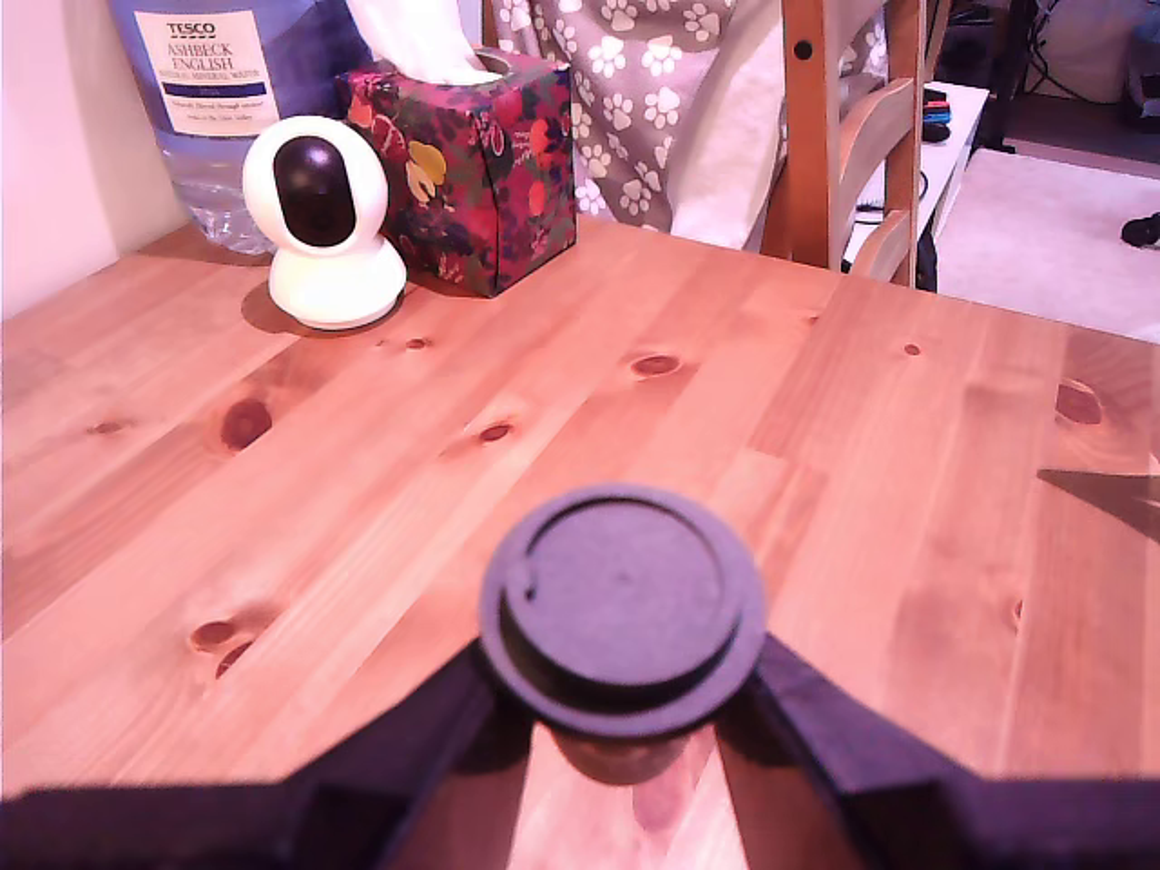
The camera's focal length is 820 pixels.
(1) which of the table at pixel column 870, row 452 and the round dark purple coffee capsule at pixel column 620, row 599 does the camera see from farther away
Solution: the table
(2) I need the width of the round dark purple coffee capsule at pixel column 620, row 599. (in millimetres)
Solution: 33mm
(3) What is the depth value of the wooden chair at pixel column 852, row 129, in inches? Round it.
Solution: 26in
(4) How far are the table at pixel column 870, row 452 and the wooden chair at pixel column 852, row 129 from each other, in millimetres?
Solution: 349mm
